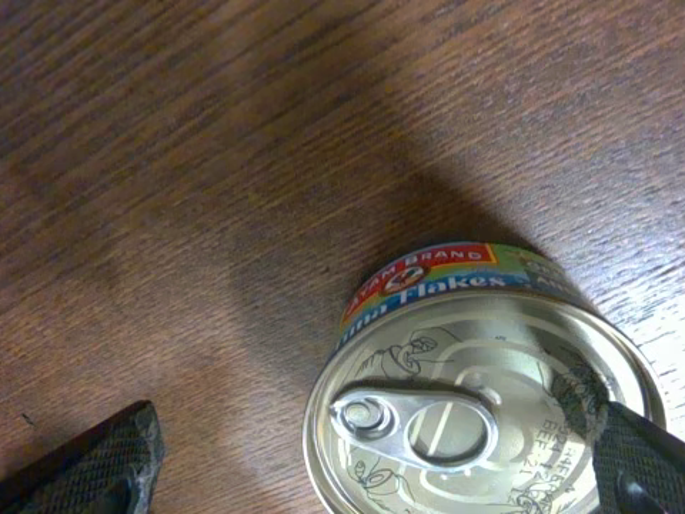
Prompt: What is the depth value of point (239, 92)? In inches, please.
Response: That's 4.3 inches.

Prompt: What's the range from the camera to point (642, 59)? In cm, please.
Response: Looks like 9.6 centimeters.

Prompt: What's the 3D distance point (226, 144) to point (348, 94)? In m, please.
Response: Just about 0.032 meters.

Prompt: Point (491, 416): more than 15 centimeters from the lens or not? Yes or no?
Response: no

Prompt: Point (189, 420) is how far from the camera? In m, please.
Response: I'd estimate 0.146 meters.

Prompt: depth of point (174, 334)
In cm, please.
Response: Close to 13.6 centimeters.

